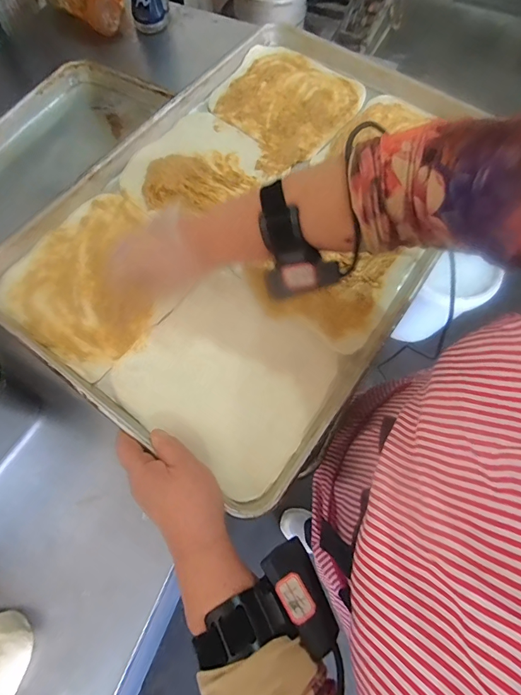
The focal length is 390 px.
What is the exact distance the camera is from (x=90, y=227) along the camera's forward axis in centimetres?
46.4

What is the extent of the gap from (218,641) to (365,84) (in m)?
0.708

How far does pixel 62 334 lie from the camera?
416 mm

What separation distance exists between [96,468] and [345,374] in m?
0.336

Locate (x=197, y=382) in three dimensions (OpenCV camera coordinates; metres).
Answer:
(-0.066, 0.036, 0.406)

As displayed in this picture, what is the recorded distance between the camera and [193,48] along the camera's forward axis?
0.807 m

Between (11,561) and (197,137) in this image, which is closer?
(11,561)

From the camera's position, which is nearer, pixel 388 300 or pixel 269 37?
pixel 388 300

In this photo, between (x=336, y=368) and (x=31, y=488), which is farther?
(x=31, y=488)

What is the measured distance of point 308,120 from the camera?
1.783 feet

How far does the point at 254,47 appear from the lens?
593 mm

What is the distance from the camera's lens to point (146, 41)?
808mm

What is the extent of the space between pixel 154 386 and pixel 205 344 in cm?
6.8

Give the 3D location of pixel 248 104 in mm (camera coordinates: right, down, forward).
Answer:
(-18, -353, 546)

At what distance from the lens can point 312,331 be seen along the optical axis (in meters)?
0.433

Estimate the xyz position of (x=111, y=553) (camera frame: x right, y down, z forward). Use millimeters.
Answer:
(-174, 238, 465)

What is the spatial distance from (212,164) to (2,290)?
30.1 centimetres

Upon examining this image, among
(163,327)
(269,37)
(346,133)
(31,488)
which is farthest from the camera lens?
(269,37)

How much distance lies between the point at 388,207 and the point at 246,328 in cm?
18.7

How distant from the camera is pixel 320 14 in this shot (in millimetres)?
1519

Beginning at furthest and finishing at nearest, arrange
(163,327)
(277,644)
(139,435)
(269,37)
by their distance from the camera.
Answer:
(269,37) > (163,327) > (139,435) > (277,644)

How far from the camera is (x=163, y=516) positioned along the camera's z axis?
0.316 metres

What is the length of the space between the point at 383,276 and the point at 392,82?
0.330m
